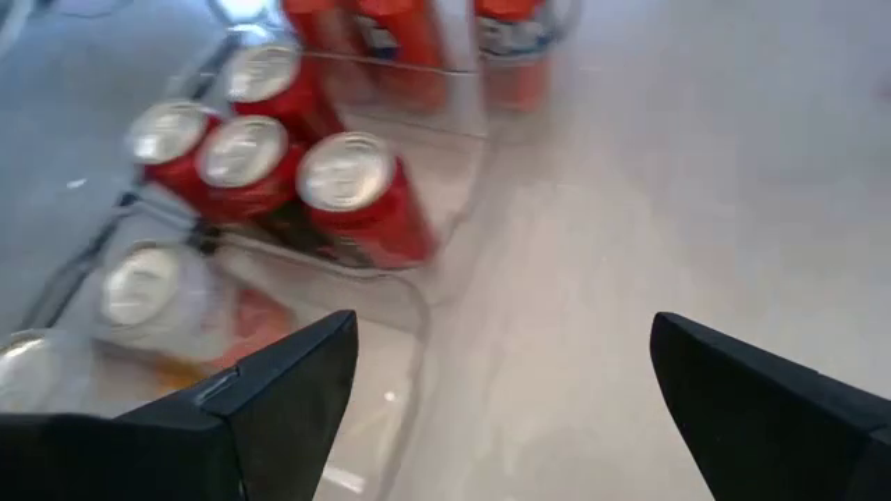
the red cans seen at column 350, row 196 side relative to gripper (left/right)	Left
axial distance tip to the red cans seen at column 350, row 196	15.0 centimetres
